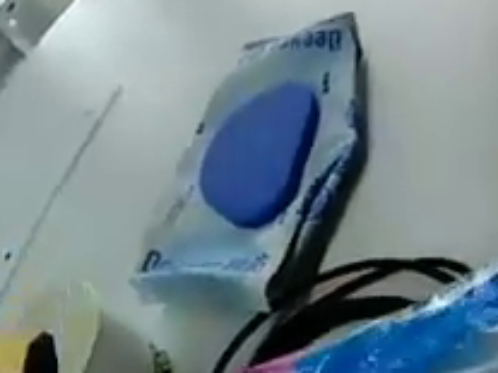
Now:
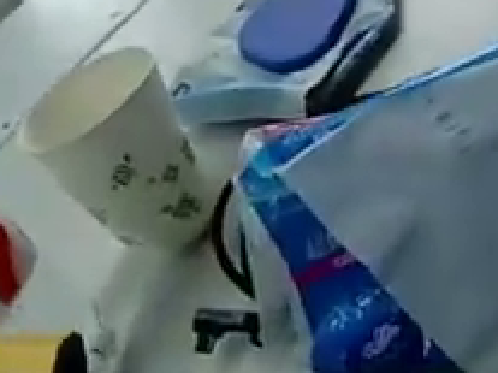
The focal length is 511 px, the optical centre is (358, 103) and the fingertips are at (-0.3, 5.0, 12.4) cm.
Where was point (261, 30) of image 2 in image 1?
[222, 167]
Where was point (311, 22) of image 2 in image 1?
[273, 155]
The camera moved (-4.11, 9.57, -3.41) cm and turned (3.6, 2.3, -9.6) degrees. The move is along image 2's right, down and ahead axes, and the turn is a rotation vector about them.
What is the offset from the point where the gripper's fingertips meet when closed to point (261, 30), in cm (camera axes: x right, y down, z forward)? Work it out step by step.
Match in image 1: (222, 167)
Lens distortion: small
Corrected for the turn = (222, 167) rotated by (-3.6, -2.3, 9.6) degrees = (187, 175)
Disparity in y = 175 - 30 = 145 px
Pixels from centre = 175 - 103 = 72 px
Depth = (focal length * move down - pixels from centre * move ahead) / disparity = (511 * 9.57 - 72 * (-3.41)) / 145 = (4890.27 - (-245.52)) / 145 = 5135.79 / 145 = 35.4 cm
Right of the camera: about -6.9 cm
Down from the camera: about -5.2 cm
From the fingertips = (right, down, depth) - fingertips = (-6.9, -5.2, 35.4) - (-0.3, 5.0, 12.4) = (-6.6, -10.2, 23.0) cm
Between the fingers? no
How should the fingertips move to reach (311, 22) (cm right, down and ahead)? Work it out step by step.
Match in image 1: (273, 155)
Lens distortion: small
Corrected for the turn = (273, 155) rotated by (-3.6, -2.3, 9.6) degrees = (241, 171)
Disparity in y = 171 - 22 = 149 px
Pixels from centre = 171 - 103 = 68 px
Depth = (focal length * move down - pixels from centre * move ahead) / disparity = (511 * 9.57 - 68 * (-3.41)) / 149 = (4890.27 - (-231.88)) / 149 = 5122.15 / 149 = 34.4 cm
Right of the camera = (x - centre x) * depth / focal length = (311 - 358) * 34.4 / 511 = -3.2 cm
Down from the camera = (y - centre y) * depth / focal length = (22 - 103) * 34.4 / 511 = -5.5 cm
From the fingertips = (right, down, depth) - fingertips = (-3.2, -5.5, 34.4) - (-0.3, 5.0, 12.4) = (-2.9, -10.5, 22.0) cm
Between the fingers? no
